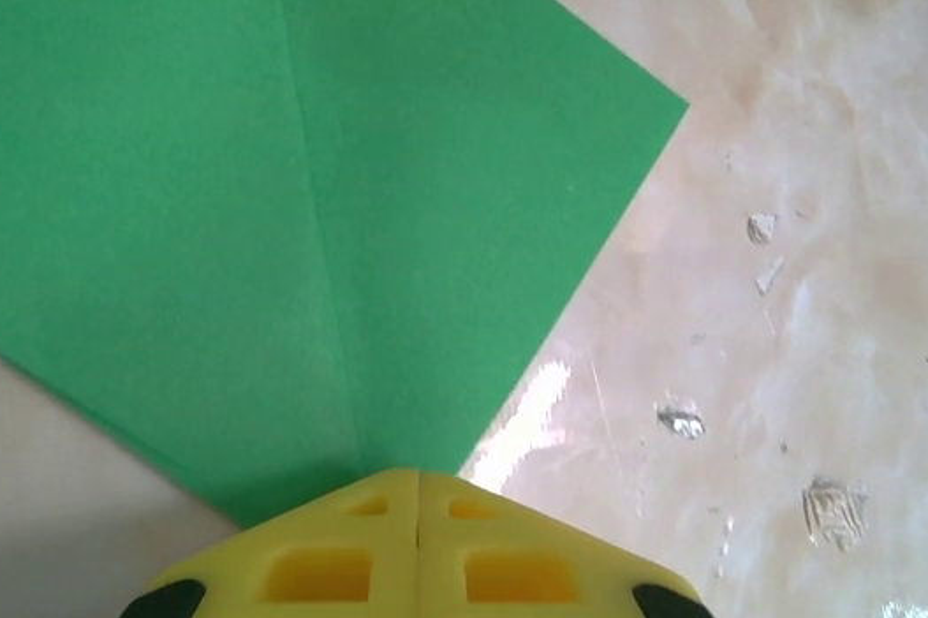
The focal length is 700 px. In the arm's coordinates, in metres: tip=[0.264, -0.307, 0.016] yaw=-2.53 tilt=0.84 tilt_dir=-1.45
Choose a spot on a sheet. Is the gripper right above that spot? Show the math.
Sheet: at (215, 182)
Where the gripper would land: (404, 508)
Offset right in the picture ≈ -0.029 m
Offset up in the picture ≈ 0.044 m
Picture right, in the arm's axes = (cos(yaw), sin(yaw)) = (cos(-2.53), sin(-2.53)) = (-0.819, -0.574)
Picture up, in the arm's axes = (-sin(yaw), cos(yaw)) = (0.574, -0.819)
Move = offset right * picture right + offset up * picture up = -0.029 * (-0.819, -0.574) + 0.044 * (0.574, -0.819) = (0.049, -0.019) m
New position = tip + move = (0.264, -0.307) + (0.049, -0.019) = (0.313, -0.326) m
Distance to move = sqrt(0.049^2 + (-0.019)^2) = 0.053 m
Lined up (within 0.02 m)? 0.053 >= 0.02, so no
